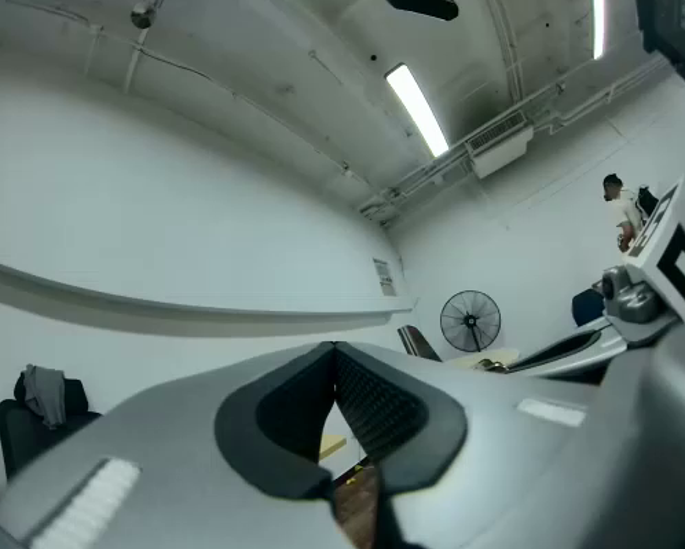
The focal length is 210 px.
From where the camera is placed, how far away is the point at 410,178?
300.1cm

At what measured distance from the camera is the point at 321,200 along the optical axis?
8.385 ft

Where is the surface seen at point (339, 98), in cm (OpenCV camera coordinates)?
(-2.9, -182.5, 169.9)

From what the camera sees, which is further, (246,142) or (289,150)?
(289,150)

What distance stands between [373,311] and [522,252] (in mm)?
2271

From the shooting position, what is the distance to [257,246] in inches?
59.85

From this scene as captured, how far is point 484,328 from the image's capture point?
245.1 centimetres

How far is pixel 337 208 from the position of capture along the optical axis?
280.1cm

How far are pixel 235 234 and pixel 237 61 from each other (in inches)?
62.57

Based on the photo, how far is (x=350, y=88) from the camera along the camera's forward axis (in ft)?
5.296

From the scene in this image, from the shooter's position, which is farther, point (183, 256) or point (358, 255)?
point (358, 255)

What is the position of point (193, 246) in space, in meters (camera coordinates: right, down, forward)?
(-0.927, -0.147, 1.114)

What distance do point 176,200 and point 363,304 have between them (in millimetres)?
1962

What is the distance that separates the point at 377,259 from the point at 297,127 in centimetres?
205.4

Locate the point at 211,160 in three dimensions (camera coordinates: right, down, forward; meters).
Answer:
(-1.139, -0.953, 1.428)

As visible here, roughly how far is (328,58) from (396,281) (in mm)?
3030

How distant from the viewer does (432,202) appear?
133.33 inches

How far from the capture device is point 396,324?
116.41 inches

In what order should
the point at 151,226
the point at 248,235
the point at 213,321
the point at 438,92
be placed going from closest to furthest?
the point at 151,226 < the point at 213,321 < the point at 248,235 < the point at 438,92

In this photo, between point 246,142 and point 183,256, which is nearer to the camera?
point 183,256

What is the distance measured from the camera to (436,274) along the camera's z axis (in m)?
3.211

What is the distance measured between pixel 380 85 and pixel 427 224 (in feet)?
7.767

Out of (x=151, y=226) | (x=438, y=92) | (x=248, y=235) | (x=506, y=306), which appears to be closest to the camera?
(x=151, y=226)
